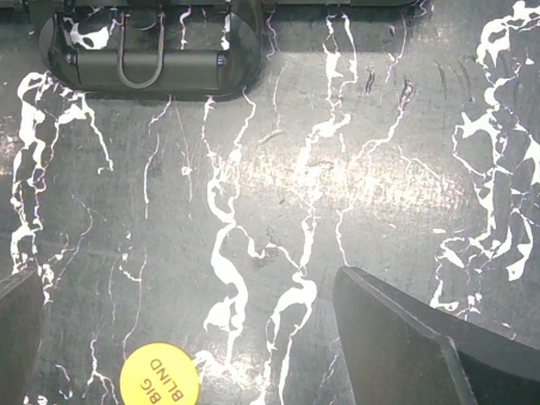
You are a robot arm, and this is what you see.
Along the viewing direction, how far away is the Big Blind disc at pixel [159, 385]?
30.2 cm

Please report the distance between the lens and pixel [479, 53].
31.9 cm

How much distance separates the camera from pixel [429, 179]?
31.2 cm

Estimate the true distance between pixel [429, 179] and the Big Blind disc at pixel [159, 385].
20.0 cm

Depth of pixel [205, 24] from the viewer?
33.0 cm

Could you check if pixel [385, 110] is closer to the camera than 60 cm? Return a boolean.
true

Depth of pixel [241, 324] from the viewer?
30.8 cm

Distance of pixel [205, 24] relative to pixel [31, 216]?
16.8 cm

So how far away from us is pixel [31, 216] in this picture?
32.1 cm

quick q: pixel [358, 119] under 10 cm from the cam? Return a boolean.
false

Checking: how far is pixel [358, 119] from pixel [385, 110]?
1.7 cm

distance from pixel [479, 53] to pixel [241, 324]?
21.1 cm

